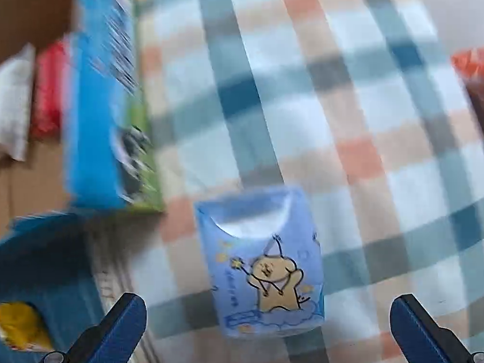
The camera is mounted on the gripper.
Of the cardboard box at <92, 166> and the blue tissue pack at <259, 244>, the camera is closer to the cardboard box.
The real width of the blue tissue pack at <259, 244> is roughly 71 millimetres.
